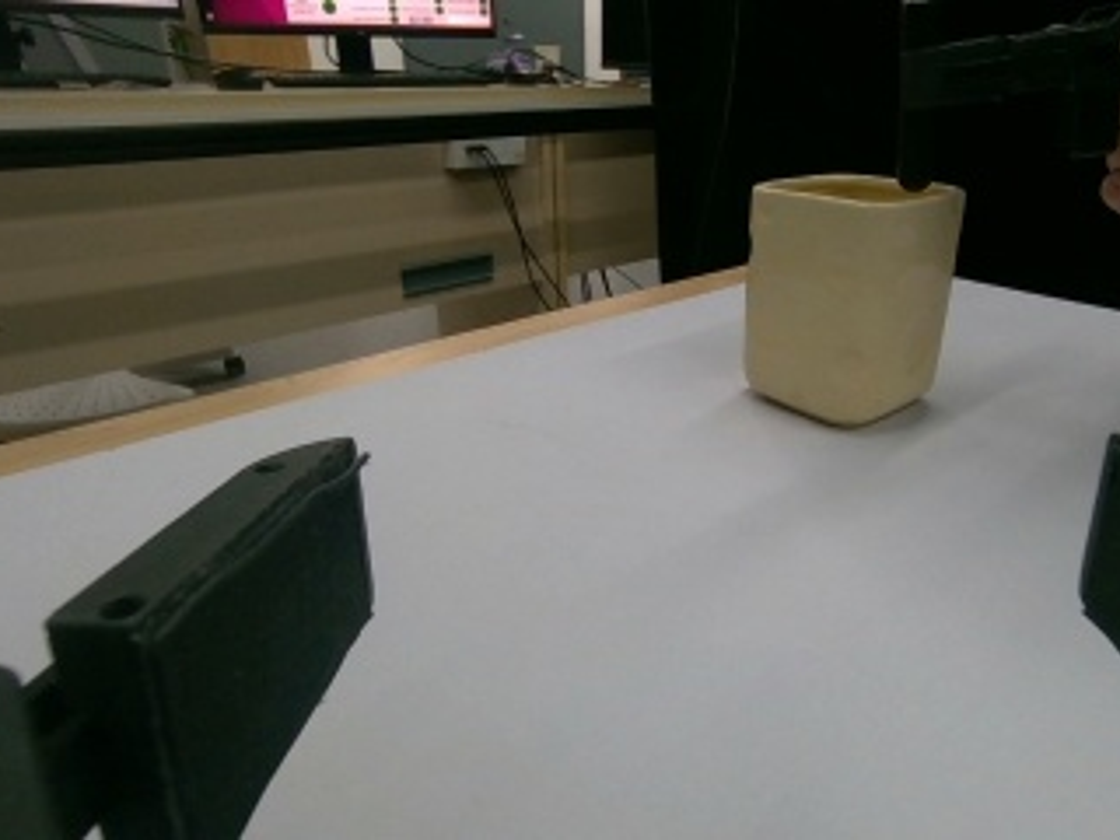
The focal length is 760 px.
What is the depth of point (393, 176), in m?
1.402
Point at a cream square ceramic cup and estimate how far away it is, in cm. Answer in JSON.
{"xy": [855, 236], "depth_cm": 32.4}
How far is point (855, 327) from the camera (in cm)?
33.9
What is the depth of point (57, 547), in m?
0.272
